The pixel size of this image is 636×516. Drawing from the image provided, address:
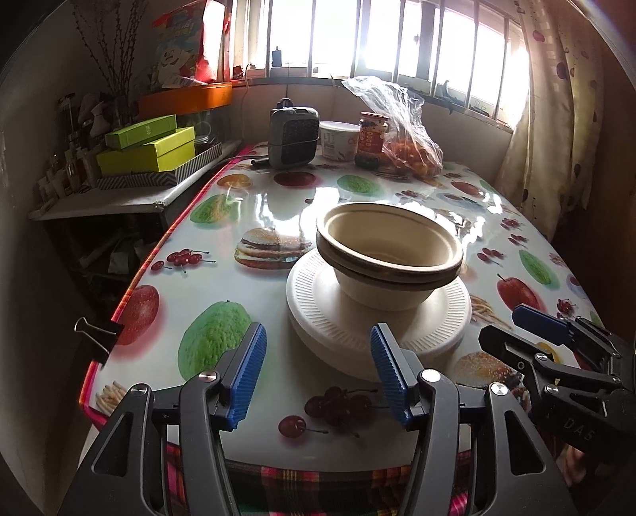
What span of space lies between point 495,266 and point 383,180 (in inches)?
11.53

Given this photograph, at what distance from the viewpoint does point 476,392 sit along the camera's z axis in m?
0.07

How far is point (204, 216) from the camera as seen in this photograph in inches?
13.26

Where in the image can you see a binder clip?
(99,331)

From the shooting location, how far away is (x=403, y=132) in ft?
1.69

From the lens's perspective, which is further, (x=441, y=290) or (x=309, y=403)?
(x=441, y=290)

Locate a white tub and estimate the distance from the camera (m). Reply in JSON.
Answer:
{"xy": [340, 139], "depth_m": 0.524}

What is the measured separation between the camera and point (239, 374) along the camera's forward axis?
81 millimetres

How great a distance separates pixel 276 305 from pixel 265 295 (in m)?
0.02

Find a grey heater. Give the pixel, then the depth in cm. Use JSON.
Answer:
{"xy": [293, 137], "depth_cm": 44.3}

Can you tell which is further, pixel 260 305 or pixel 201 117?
pixel 201 117

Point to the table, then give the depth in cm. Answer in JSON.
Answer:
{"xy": [278, 206], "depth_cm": 37.0}

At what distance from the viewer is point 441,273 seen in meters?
0.15

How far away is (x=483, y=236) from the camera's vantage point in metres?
0.35

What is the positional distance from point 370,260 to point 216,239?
0.22 meters

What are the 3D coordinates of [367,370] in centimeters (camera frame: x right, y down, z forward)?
(3.6, 7.2, 15.6)

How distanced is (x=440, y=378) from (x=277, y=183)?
0.43 meters

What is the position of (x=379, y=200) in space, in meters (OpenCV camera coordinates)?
(0.111, -0.114, 0.406)

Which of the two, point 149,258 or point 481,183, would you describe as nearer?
point 149,258

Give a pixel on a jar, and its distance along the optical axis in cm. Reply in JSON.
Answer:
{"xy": [373, 139], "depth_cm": 48.7}

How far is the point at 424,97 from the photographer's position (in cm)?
61.8

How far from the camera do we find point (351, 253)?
160 millimetres
